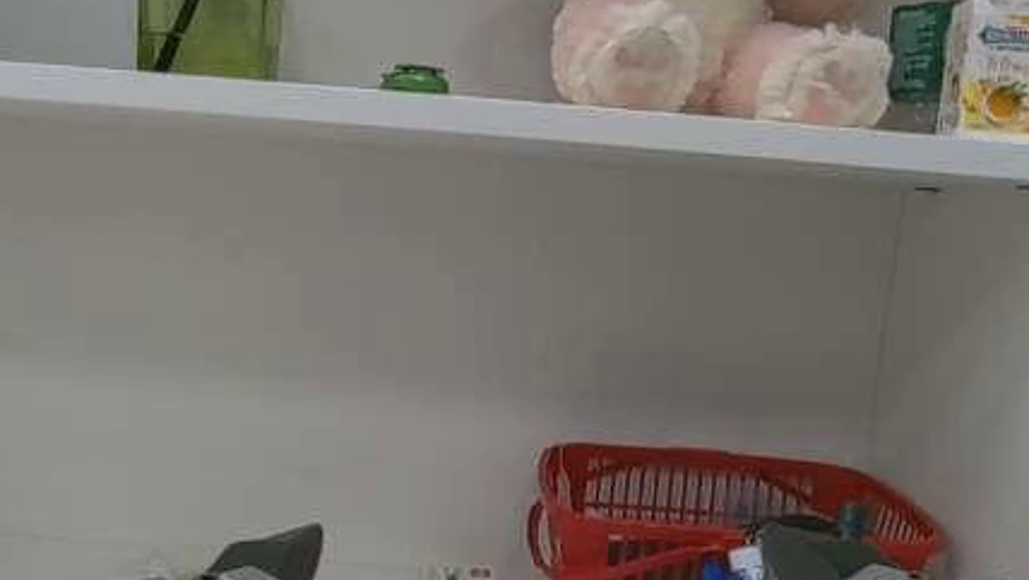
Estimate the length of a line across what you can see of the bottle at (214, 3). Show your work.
True size ≈ 9.6 cm
Opposite edges: (139, 1), (279, 6)
Size in pixels = √((279 - 139)² + (6 - 1)²) = 140 px
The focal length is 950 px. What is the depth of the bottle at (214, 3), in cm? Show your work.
Depth = focal length · true size / size in pixels = 950 · 9.6 / 140 = 65.1 cm
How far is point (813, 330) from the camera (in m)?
0.71
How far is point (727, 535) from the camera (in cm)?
54.1
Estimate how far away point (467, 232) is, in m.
0.71
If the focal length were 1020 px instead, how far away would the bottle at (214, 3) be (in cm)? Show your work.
Depth = focal length · true size / size in pixels = 1020 · 9.6 / 140 = 69.9 cm
